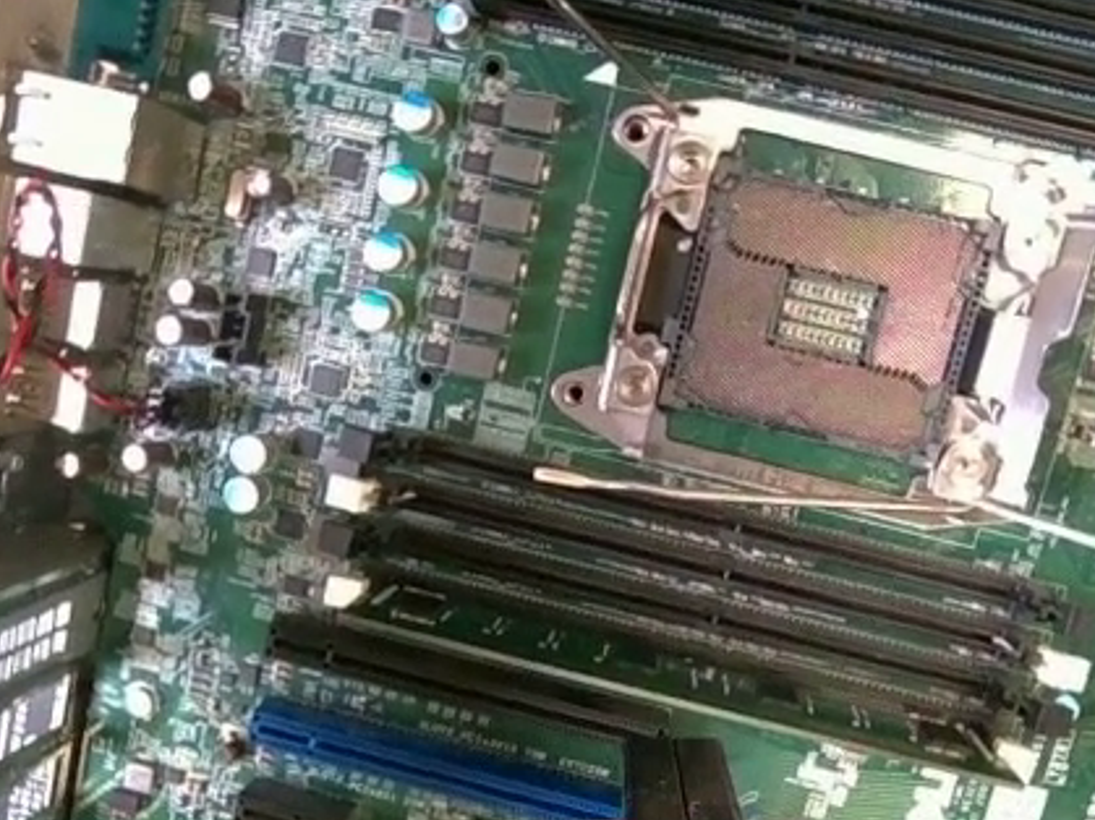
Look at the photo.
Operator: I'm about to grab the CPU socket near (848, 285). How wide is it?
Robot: 8.4 cm
